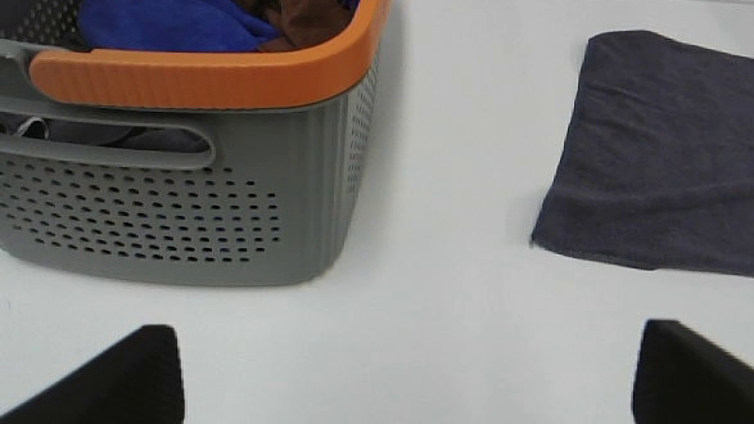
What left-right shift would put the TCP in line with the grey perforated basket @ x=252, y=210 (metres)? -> 0.084 m left
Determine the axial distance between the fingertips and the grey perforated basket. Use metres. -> 0.230 m
